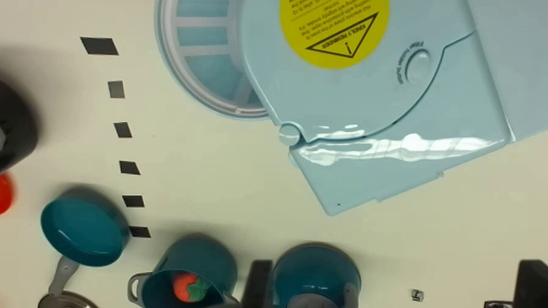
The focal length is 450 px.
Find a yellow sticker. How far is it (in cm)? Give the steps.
Position in the image: (334, 27)
Endpoints: (283, 32), (384, 32)
Span in the image = 384 - 283 = 101 px
Physical span ~ 6.3 cm
Depth = focal length * physical span / span in the image = 450 * 6.3 / 101 = 28.1 cm
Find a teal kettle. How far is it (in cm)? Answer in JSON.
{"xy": [311, 272], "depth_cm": 57.2}
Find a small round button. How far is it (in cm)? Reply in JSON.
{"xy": [417, 67], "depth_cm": 28.0}
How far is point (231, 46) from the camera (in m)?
0.318
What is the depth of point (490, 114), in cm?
29.0
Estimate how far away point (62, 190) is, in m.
0.605
